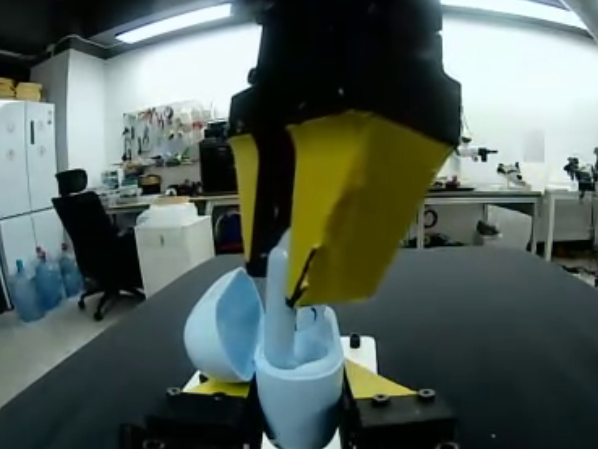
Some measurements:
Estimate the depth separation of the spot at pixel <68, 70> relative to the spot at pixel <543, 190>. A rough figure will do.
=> about 0.6m
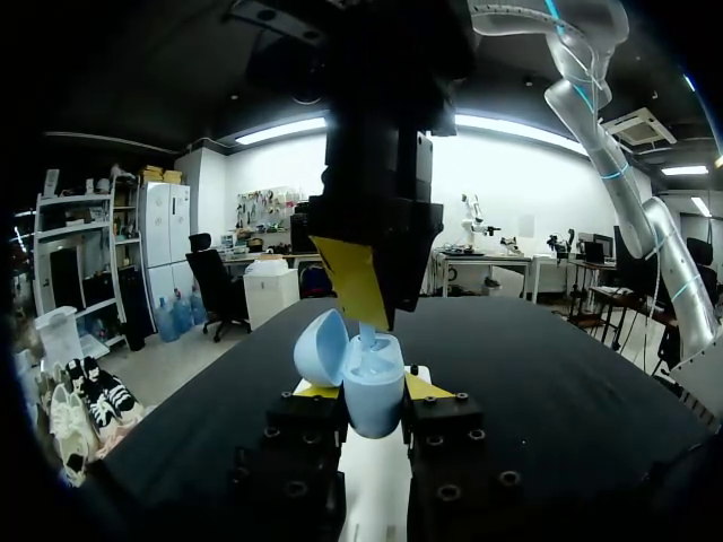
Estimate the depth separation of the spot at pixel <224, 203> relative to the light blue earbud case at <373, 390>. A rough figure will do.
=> about 3.1m
